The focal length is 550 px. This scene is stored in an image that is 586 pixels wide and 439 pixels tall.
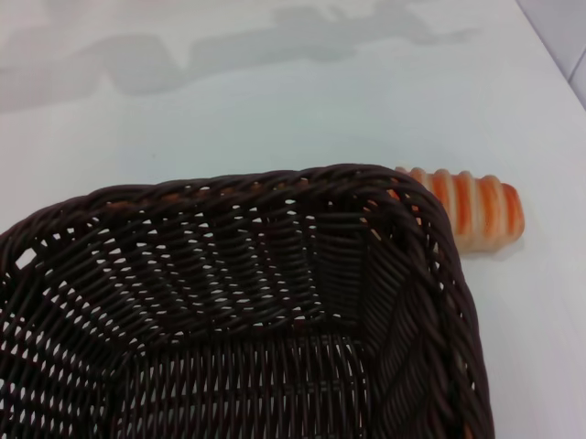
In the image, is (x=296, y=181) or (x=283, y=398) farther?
(x=283, y=398)

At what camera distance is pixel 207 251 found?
0.918 feet

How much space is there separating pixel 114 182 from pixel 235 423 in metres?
0.209

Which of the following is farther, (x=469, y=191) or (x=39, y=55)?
(x=39, y=55)

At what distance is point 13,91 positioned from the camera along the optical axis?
0.477m

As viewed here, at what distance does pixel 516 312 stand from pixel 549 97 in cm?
27.0

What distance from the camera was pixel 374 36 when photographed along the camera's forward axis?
1.945ft

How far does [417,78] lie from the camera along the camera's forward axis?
1.799 ft

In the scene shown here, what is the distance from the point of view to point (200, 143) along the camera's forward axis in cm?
45.3

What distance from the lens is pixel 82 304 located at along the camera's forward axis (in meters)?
0.284

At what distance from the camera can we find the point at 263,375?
0.319 metres

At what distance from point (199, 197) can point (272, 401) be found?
0.130 meters

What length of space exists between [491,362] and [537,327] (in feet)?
0.150

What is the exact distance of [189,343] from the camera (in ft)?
1.089

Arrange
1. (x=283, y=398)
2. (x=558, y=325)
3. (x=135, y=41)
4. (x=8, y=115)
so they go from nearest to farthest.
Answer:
(x=283, y=398) < (x=558, y=325) < (x=8, y=115) < (x=135, y=41)

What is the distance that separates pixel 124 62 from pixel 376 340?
36.1 cm

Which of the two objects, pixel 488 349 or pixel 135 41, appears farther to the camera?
pixel 135 41

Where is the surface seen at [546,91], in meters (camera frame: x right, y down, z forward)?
(0.245, -0.129, 0.556)

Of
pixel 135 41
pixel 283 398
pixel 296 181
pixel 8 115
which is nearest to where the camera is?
pixel 296 181

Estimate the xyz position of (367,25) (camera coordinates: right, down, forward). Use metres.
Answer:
(0.074, -0.213, 0.606)

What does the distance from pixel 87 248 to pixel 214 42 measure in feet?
1.142

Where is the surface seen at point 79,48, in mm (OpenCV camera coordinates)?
(-206, -161, 523)

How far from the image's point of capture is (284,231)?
273mm
